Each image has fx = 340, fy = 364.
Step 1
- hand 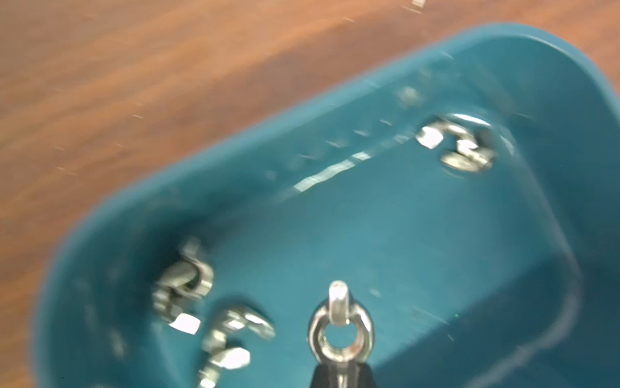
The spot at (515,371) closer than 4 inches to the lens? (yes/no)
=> No
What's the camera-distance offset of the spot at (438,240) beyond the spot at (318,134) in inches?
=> Approximately 1.6 inches
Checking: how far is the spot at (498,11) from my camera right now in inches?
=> Approximately 8.4 inches
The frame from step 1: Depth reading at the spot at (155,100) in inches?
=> Approximately 8.0 inches
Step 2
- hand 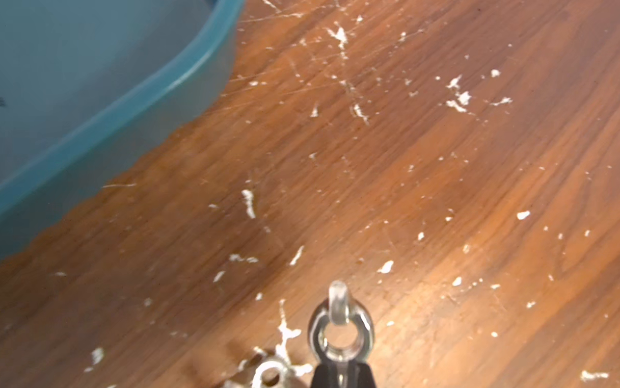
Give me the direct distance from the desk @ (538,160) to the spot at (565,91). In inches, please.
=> Approximately 1.7 inches
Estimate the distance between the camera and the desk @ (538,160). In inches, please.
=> Approximately 7.0 inches
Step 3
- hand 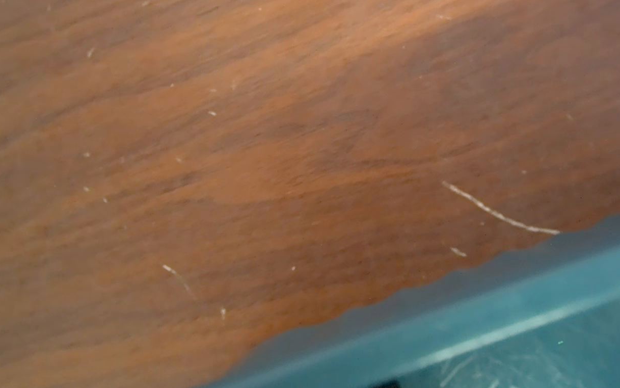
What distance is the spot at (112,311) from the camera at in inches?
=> Approximately 4.7 inches
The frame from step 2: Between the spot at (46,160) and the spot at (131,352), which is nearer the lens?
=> The spot at (46,160)
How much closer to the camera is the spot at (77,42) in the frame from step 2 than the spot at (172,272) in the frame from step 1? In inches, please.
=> 1.0 inches
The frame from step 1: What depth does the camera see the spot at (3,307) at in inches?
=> Approximately 7.5 inches
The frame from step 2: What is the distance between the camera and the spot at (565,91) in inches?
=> Approximately 7.1 inches
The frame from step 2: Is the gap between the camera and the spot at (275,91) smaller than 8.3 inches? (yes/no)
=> Yes
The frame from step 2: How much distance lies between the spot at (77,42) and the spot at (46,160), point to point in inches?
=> Approximately 3.6 inches
